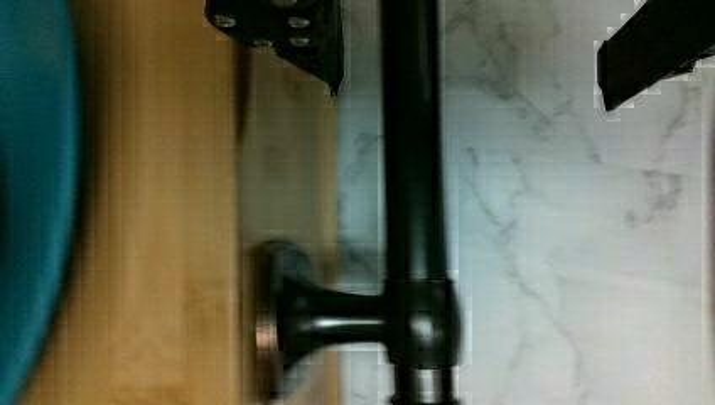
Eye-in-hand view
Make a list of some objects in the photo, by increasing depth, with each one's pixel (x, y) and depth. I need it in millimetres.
- blue plate: [39, 112]; 131 mm
- black metal rail: [417, 319]; 166 mm

